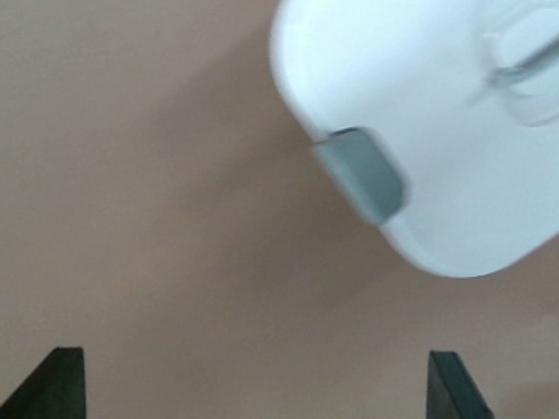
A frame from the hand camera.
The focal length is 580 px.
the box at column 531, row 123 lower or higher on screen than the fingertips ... Higher.
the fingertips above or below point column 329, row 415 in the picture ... Above.
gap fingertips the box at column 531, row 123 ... 28.0 cm.
